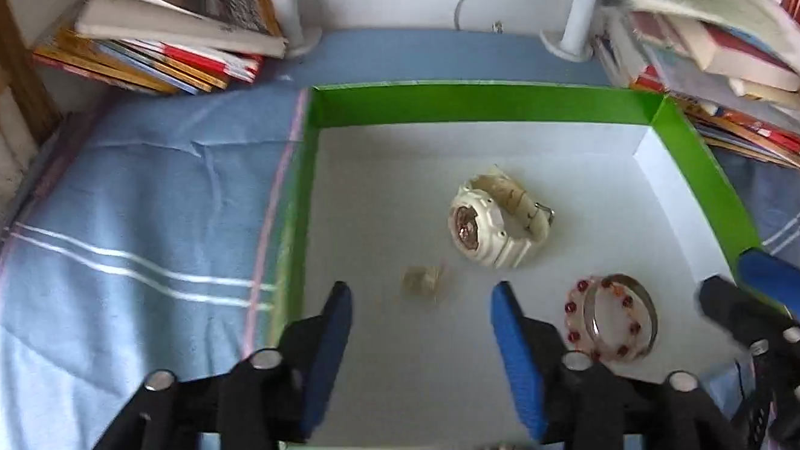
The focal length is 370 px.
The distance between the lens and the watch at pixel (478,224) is 206mm.
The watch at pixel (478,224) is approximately 55mm in width.
